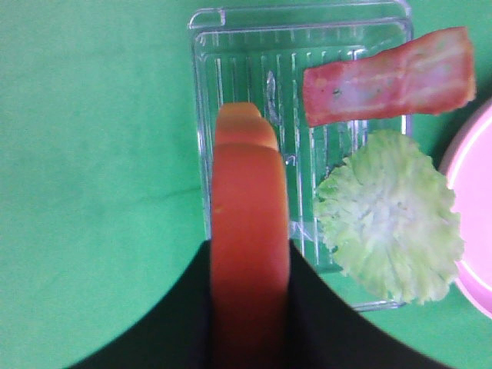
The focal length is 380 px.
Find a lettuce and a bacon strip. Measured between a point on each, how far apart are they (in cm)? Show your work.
Lettuce: pixel (390, 226), depth ≈ 26.4 cm
Bacon strip: pixel (424, 76), depth ≈ 21.9 cm
Offset across the image ≈ 9.3 cm
Depth offset = 26.4 - 21.9 = 4.5 cm
Distance = sqrt(offset across the image^2 + depth offset^2) = sqrt(9.3^2 + 4.5^2) = 10.3 cm
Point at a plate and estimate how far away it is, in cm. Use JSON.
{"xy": [467, 164], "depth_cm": 28.6}
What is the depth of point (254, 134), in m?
0.101
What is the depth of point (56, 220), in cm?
27.6
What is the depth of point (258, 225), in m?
0.083
